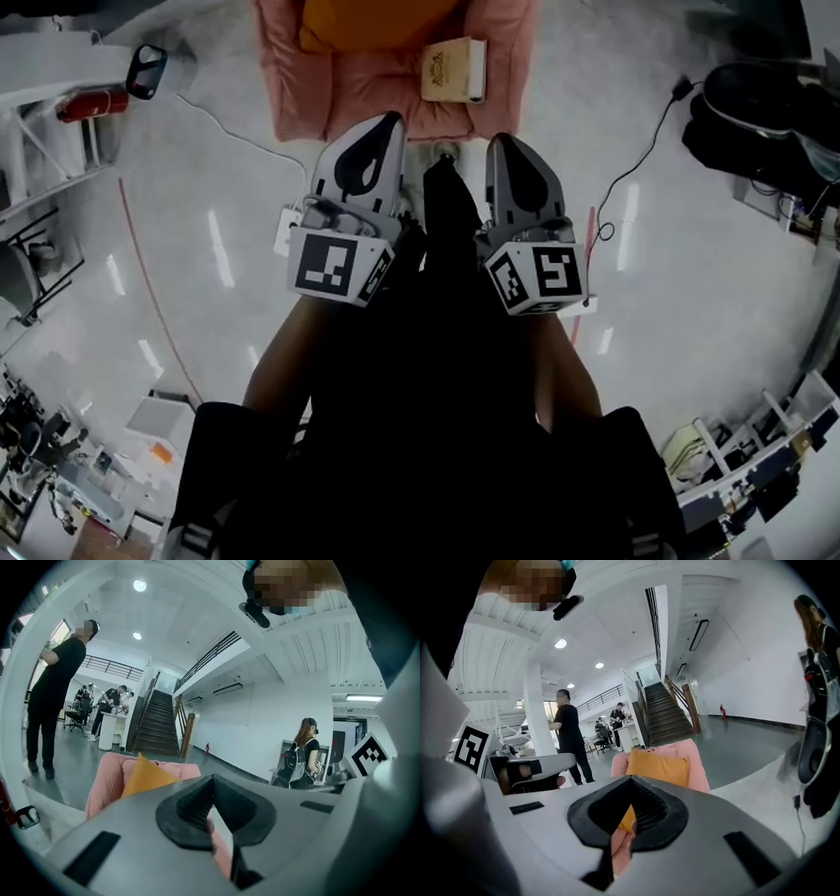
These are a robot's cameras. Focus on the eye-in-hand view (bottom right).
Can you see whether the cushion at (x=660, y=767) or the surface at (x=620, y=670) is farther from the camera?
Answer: Of the cushion at (x=660, y=767) and the surface at (x=620, y=670), the one farther from the camera is the surface at (x=620, y=670).
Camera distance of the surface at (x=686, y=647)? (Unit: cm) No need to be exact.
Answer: Along the camera's viewing axis, the surface at (x=686, y=647) is 247 centimetres out.
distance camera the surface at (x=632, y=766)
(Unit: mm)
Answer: From the lens, the surface at (x=632, y=766) is about 558 millimetres away.
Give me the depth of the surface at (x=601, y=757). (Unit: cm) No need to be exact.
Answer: The surface at (x=601, y=757) appears at a camera distance of 334 centimetres.
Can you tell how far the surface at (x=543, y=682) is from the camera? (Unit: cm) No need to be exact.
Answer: The depth of the surface at (x=543, y=682) is 466 centimetres.
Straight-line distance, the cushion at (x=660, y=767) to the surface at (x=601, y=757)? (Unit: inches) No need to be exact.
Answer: From the cushion at (x=660, y=767) to the surface at (x=601, y=757) it is 125 inches.
